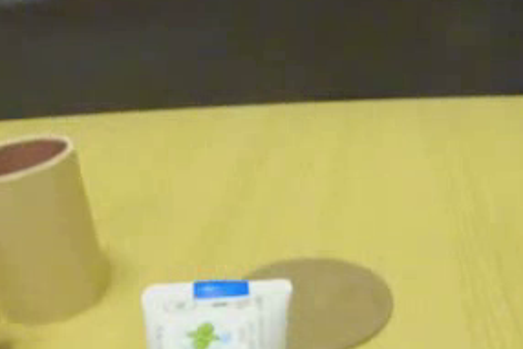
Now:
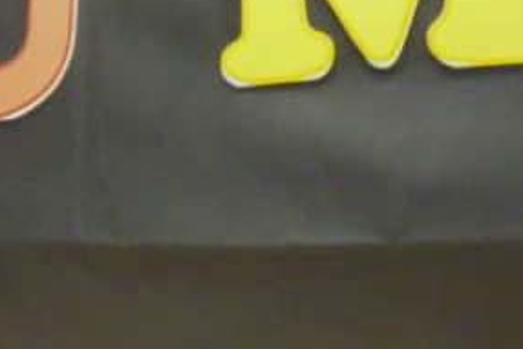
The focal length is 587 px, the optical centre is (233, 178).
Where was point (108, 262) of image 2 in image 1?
[25, 17]
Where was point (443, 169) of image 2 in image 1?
out of view
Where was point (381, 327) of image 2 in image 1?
[229, 44]
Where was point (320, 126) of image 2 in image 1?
out of view
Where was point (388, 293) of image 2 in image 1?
[231, 15]
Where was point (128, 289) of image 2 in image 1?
[41, 36]
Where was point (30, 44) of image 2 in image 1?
out of view
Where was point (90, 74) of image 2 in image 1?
out of view
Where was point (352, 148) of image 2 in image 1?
out of view
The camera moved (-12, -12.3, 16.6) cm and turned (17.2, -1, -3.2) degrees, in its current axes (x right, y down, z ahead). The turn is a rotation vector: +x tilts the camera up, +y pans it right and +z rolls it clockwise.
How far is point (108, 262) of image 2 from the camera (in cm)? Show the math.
Same point in image 1: (25, 17)
Lens distortion: too large to triangulate
Depth ≈ 55.6 cm
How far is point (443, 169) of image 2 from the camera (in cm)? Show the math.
Same point in image 1: out of view, so can't triangulate
Depth ≈ 47.1 cm
